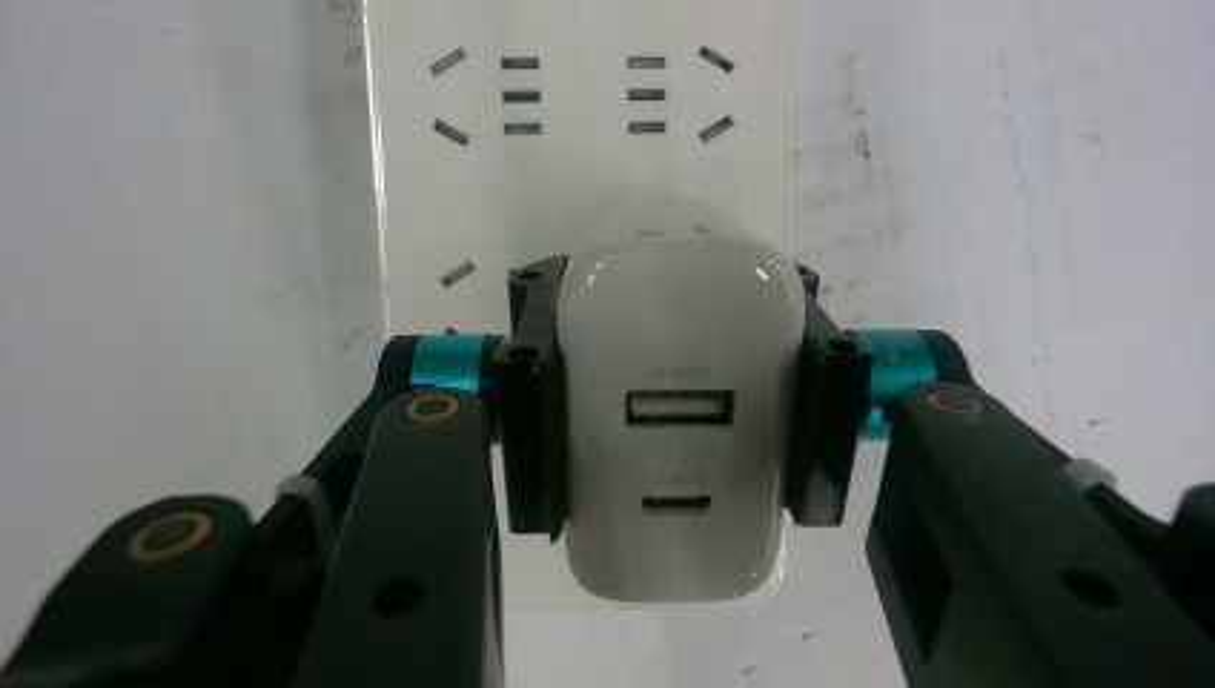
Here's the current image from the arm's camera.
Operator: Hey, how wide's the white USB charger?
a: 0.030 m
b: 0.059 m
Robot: a: 0.030 m
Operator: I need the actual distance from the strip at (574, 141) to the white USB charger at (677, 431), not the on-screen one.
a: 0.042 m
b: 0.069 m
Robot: b: 0.069 m
